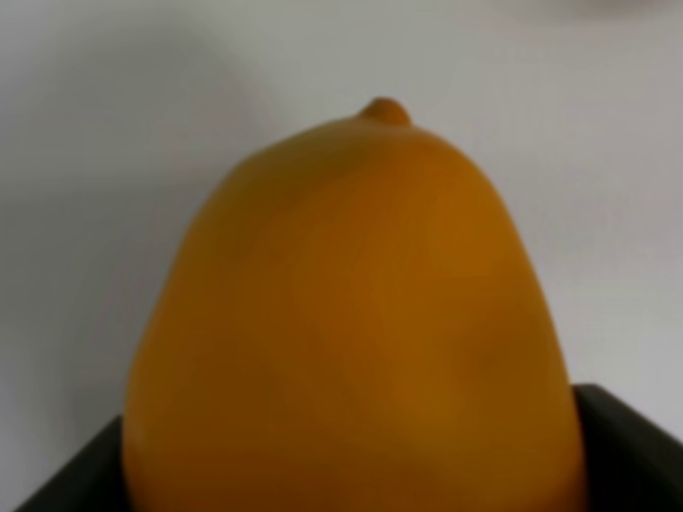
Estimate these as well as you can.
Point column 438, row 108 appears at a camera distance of 19 cm.
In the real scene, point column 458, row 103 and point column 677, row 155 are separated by 7 cm, point to point.
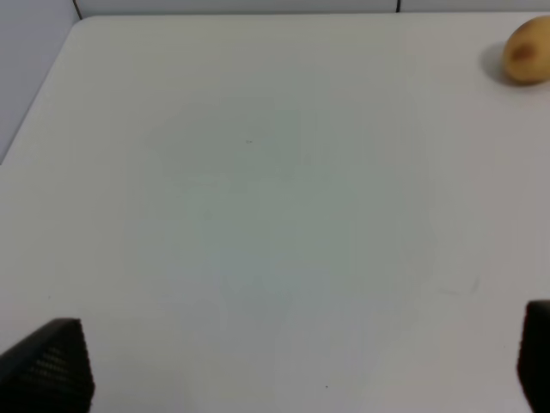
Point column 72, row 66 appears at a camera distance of 55 cm.
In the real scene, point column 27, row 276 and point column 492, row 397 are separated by 33 cm, point to point.
